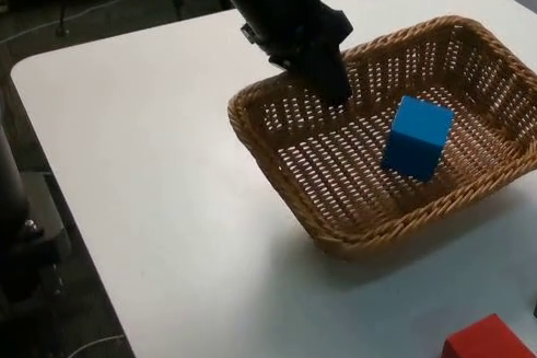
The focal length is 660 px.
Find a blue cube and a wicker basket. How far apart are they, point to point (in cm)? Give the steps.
Blue cube: at (421, 125), depth ≈ 60.8 cm
Wicker basket: at (319, 152), depth ≈ 65.3 cm
Difference in the image plane ≈ 9.6 cm
Depth difference = 65.3 − 60.8 = 4.5 cm
Total distance = √(difference in the image plane² + depth difference²) = √(9.6² + 4.5²) = 10.6 cm
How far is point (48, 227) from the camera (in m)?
0.535
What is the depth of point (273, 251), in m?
0.625
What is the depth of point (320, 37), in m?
0.565
